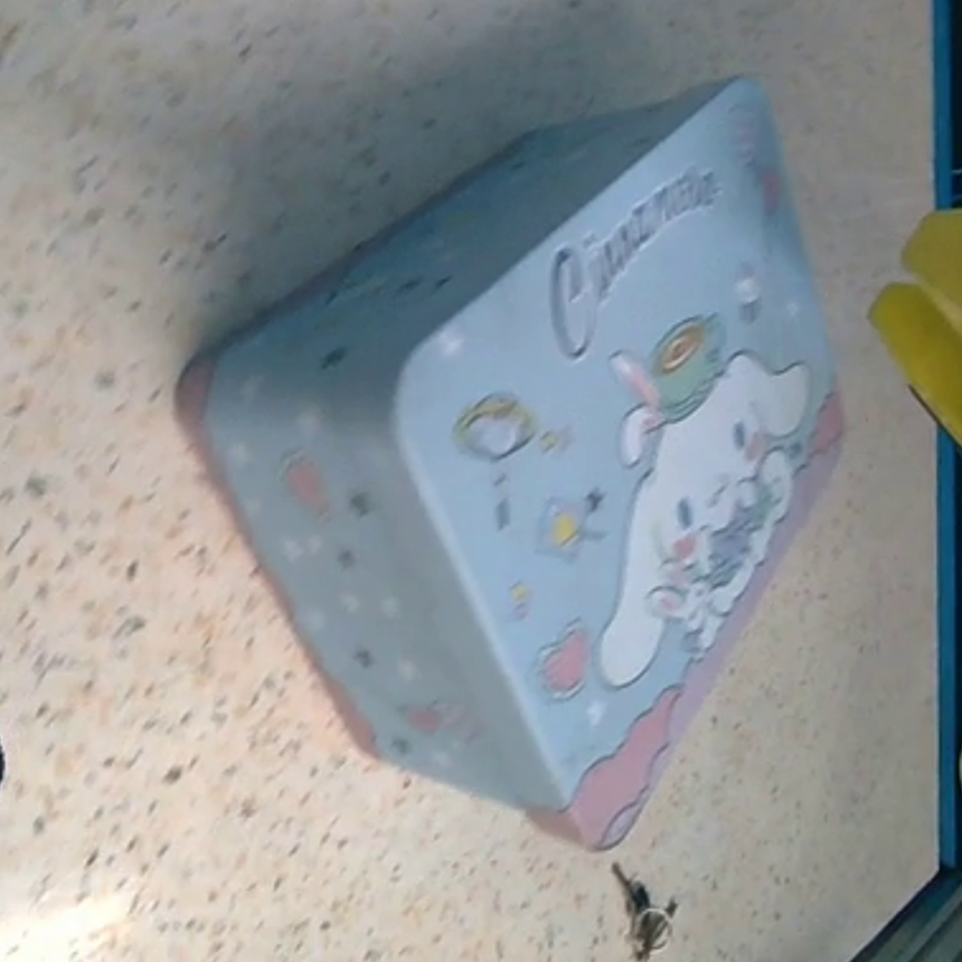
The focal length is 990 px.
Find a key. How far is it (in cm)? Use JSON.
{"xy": [643, 915], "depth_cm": 36.0}
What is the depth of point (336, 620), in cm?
22.4
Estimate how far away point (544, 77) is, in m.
0.331
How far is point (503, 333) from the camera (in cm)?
19.5
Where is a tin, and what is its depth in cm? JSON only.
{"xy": [536, 468], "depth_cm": 20.2}
